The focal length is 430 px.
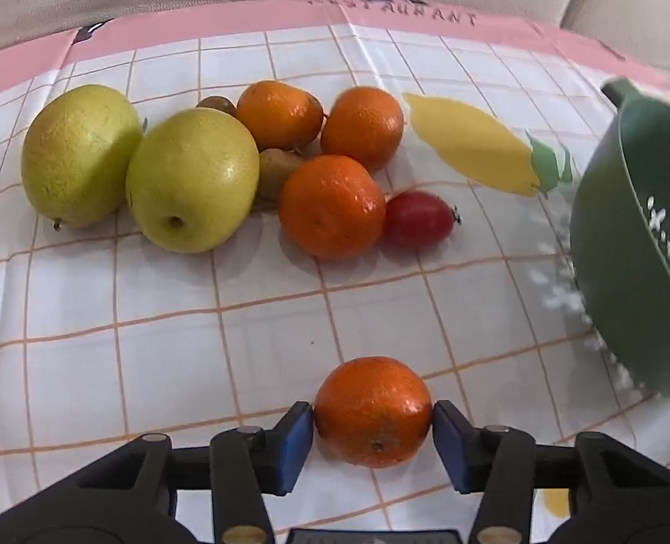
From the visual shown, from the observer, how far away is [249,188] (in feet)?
0.599

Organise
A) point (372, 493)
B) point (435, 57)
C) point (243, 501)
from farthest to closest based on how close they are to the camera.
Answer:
point (435, 57) → point (372, 493) → point (243, 501)

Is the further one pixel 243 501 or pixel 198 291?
pixel 198 291

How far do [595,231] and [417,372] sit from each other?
112 millimetres

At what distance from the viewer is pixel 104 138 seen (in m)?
0.171

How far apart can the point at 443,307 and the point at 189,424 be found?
0.422 feet

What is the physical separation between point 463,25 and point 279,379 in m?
0.365

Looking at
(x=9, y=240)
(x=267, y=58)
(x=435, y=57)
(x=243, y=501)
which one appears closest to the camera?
(x=243, y=501)

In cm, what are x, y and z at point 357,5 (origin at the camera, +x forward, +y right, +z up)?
(33.7, 1.5, 24.0)

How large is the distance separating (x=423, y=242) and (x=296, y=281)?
6.3 cm

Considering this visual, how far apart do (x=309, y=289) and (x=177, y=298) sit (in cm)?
6.2

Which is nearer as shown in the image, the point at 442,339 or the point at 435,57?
the point at 442,339

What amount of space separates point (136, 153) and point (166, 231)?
38 millimetres

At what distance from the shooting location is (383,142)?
8.11 inches

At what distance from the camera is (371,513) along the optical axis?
0.160 m

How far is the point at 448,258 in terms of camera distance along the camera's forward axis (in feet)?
0.713

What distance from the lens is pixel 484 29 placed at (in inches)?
14.32

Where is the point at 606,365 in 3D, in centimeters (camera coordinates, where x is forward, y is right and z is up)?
(20.8, 15.4, -5.1)

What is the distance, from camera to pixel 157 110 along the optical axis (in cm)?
24.3

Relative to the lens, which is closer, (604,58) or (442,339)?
(442,339)

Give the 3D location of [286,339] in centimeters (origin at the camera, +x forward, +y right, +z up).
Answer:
(19.0, -2.2, -2.9)

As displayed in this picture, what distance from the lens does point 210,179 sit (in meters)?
0.168

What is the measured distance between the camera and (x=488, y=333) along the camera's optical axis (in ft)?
0.661
